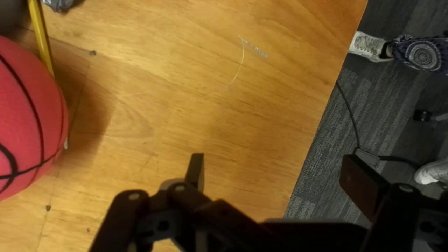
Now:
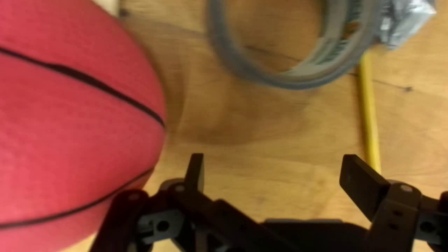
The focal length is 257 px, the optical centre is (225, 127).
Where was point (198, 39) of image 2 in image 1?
out of view
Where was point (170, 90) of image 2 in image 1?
out of view
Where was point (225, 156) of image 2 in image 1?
out of view
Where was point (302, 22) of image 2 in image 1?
out of view
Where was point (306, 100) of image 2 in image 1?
out of view
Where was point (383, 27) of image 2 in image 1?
out of view
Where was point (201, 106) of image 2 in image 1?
out of view
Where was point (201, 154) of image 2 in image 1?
on the gripper
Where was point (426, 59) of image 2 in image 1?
[107, 28]
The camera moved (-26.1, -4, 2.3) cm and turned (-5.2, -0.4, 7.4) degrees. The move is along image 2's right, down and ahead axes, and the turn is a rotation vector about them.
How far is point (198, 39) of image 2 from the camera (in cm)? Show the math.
Same point in image 1: out of view, so can't triangulate
Estimated depth ≈ 16.7 cm
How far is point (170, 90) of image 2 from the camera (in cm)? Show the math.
Same point in image 1: out of view, so can't triangulate
Estimated depth ≈ 17.1 cm
